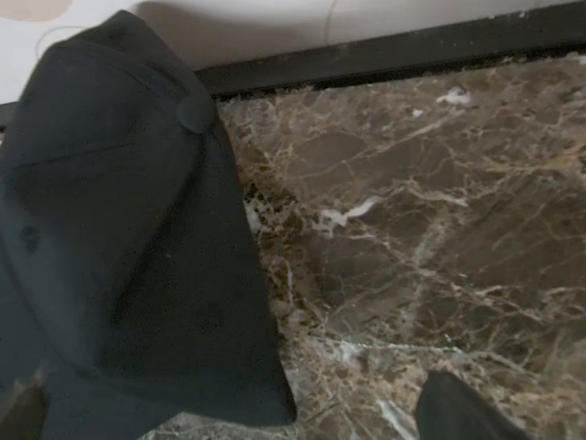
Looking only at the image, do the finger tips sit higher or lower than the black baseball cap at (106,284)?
lower
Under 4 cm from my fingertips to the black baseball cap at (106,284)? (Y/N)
N
